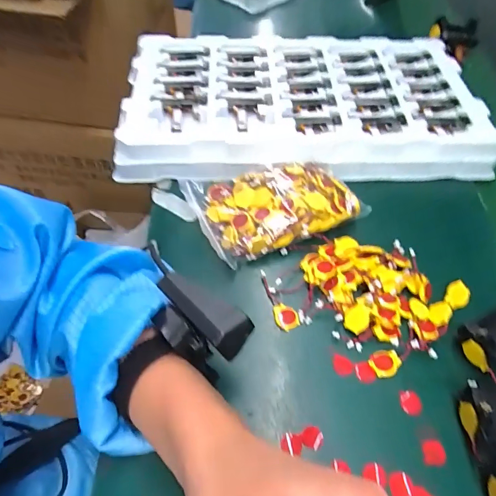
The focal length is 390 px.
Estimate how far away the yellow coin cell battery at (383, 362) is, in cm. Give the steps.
Opposite edges: (367, 362), (402, 362)
Real span ≈ 2.8 cm
Span in the image = 402 - 367 = 35 px
Distance from the camera = focal length · real span / span in the image = 390 · 2.8 / 35 = 31.2 cm
